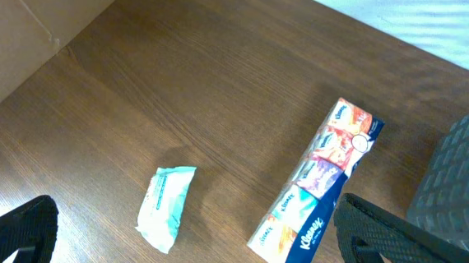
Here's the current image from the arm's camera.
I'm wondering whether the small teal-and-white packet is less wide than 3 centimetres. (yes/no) No.
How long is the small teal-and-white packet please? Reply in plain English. Approximately 11.3 centimetres.
